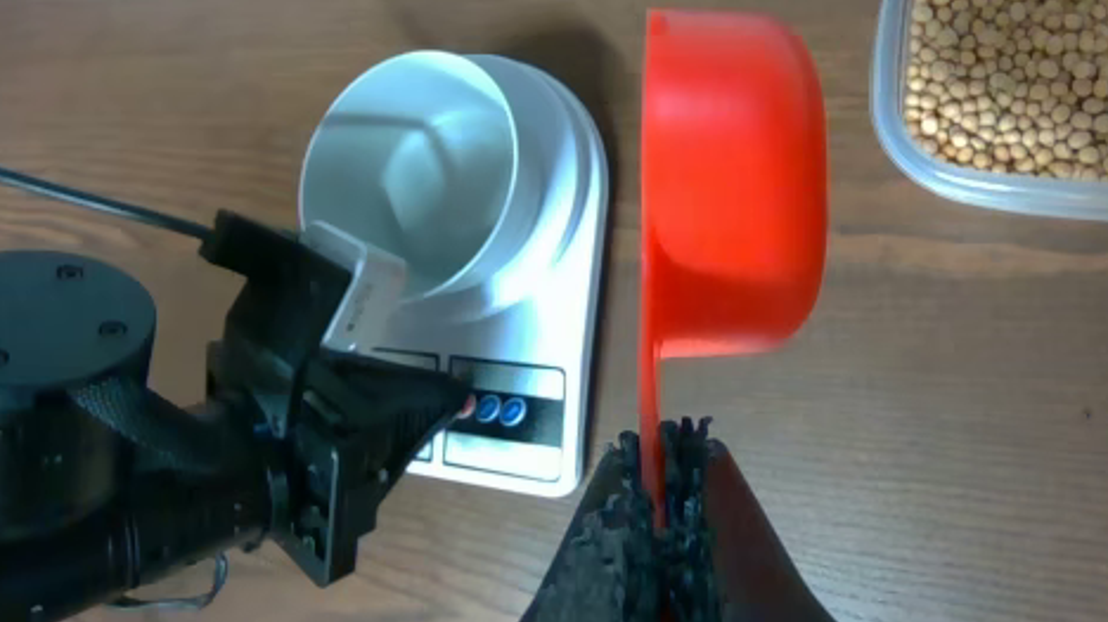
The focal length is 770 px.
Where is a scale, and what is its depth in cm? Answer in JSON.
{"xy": [491, 325], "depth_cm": 38.7}
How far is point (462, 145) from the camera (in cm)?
39.4
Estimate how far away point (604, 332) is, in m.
0.390
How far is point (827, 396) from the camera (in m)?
0.347
